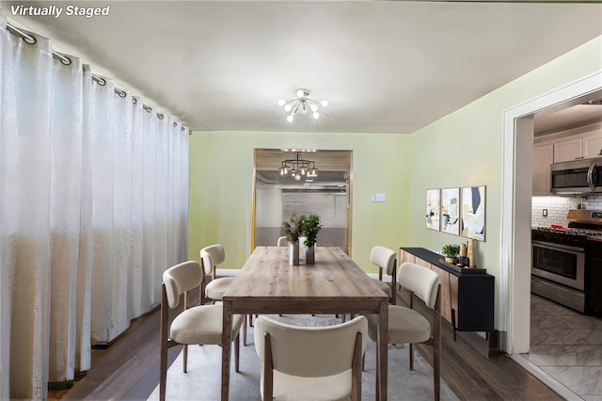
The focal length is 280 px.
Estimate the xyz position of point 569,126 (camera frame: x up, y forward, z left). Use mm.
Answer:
(973, 3715, -3538)

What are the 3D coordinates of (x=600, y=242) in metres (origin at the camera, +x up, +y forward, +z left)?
(-0.45, 3.04, -3.23)

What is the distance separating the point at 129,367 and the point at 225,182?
2918 millimetres

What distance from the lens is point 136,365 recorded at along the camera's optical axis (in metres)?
2.26

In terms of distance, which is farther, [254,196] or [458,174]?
[254,196]

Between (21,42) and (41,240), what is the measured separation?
120cm

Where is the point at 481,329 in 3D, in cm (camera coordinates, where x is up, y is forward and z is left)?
(-115, 251, -160)

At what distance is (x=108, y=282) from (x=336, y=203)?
28.1ft

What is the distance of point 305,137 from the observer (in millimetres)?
4617

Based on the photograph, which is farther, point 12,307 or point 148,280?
point 148,280

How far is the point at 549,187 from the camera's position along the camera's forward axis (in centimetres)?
399

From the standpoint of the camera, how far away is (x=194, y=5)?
1.55m

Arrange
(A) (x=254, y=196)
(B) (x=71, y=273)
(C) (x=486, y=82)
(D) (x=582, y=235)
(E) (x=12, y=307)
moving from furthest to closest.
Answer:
(A) (x=254, y=196) → (D) (x=582, y=235) → (C) (x=486, y=82) → (B) (x=71, y=273) → (E) (x=12, y=307)

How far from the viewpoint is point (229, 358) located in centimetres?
161

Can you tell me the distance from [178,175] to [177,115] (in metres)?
0.80

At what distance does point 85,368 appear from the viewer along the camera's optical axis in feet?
7.00

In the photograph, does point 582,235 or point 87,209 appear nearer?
point 87,209

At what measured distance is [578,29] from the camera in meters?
1.69

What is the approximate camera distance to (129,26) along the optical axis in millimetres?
1745

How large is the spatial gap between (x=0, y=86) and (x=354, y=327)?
2253 millimetres

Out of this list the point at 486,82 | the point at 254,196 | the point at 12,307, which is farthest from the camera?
the point at 254,196

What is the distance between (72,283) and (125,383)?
82 cm

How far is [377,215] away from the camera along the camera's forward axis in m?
4.70
